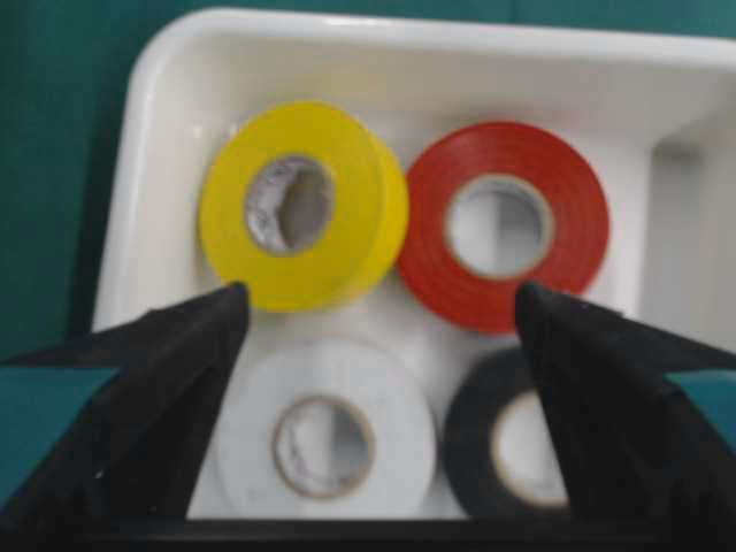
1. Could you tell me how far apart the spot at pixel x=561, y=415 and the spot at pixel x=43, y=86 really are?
251 millimeters.
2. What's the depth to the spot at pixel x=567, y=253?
239 millimeters.
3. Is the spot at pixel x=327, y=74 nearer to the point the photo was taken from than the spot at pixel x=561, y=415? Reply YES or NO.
NO.
